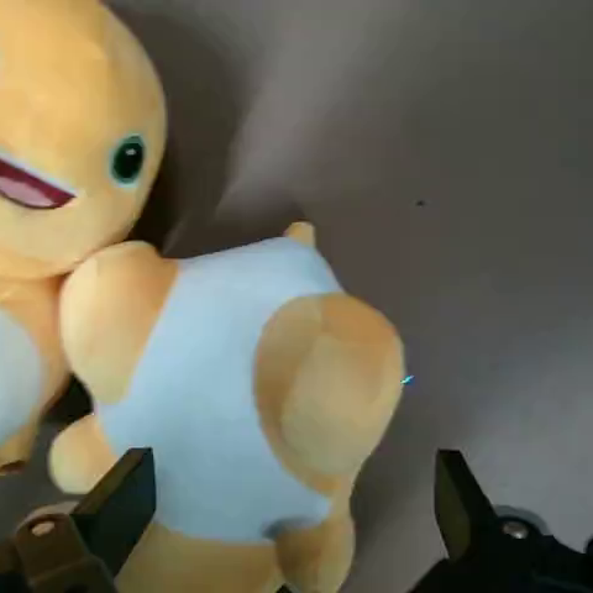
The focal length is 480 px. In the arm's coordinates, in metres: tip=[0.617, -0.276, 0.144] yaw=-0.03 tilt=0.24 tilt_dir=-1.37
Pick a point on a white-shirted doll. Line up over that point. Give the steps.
White-shirted doll: at (236, 397)
Going straight down, the gripper lands at: (298, 434)
Offset right in the picture ~ -0.024 m
Offset up in the picture ~ 0.002 m
Picture right, in the arm's axes = (cos(yaw), sin(yaw)) = (cos(-0.03), sin(-0.03)) = (1.000, -0.030)
Picture up, in the arm's axes = (-sin(yaw), cos(yaw)) = (0.030, 1.000)
Move = offset right * picture right + offset up * picture up = -0.024 * (1.000, -0.030) + 0.002 * (0.030, 1.000) = (-0.024, 0.003) m
New position = tip + move = (0.617, -0.276) + (-0.024, 0.003) = (0.593, -0.273) m
Distance to move = sqrt((-0.024)**2 + 0.003**2) = 0.024 m
Lined up before the move (within 0.02 m)? 0.024 >= 0.02, so no
